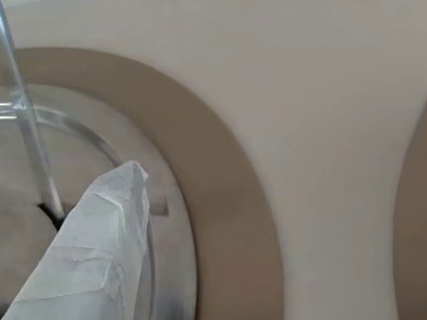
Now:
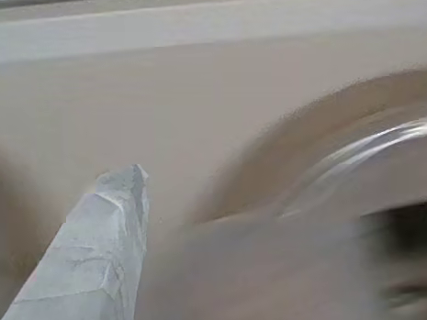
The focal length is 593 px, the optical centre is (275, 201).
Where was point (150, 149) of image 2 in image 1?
[305, 67]
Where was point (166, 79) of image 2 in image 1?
out of view
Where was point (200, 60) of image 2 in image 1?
out of view
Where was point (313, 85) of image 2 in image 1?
out of view
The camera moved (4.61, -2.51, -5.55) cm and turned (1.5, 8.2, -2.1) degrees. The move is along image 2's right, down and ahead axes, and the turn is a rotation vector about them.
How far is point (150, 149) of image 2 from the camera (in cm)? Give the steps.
In image 1: (305, 67)
Lens distortion: small
With the camera's turn undone = (305, 67) rotated by (-1.5, -8.2, 2.1) degrees = (225, 83)
Shift in x = 225 - 150 = 75 px
Pixels from centre = 225 - 275 = -50 px
Depth = (focal length * move right - pixels from centre * move ahead) / shift = (593 * 4.61 - (-50) * (-5.55)) / 75 = (2733.73 - 277.5) / 75 = 2456.23 / 75 = 32.7 cm
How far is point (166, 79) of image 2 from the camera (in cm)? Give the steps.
In image 1: out of view, so can't triangulate
Depth by eye: about 34.8 cm
